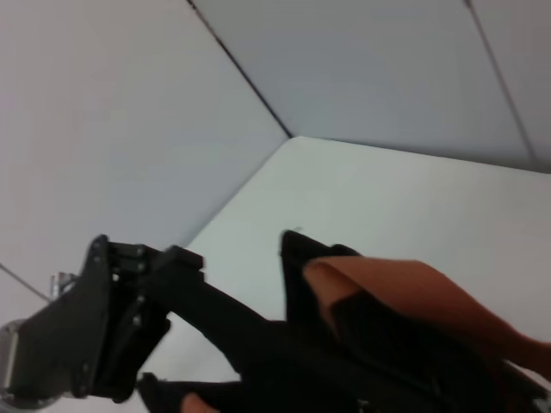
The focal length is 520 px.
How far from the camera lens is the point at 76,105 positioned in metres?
0.631

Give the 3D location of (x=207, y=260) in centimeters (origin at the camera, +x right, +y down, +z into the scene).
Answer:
(-9.7, 6.8, 67.7)

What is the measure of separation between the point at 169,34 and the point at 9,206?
28.6 cm

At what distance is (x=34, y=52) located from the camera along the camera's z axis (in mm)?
595

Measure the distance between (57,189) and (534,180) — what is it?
52.8cm

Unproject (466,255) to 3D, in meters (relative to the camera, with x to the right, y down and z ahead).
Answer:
(0.153, 0.040, 0.435)

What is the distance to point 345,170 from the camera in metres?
0.631

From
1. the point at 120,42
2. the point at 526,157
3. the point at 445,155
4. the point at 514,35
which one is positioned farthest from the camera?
the point at 120,42

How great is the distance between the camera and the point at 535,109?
16.72 inches

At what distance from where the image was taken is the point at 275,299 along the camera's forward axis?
0.541 metres

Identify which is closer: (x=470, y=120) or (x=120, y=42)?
(x=470, y=120)

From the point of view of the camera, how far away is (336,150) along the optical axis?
2.221ft

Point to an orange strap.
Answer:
(405, 289)

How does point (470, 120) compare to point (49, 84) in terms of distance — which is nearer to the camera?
point (470, 120)

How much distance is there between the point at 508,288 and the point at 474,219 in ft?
0.269

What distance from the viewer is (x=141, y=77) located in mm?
660

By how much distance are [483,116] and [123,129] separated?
1.405 feet

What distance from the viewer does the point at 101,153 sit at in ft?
2.163
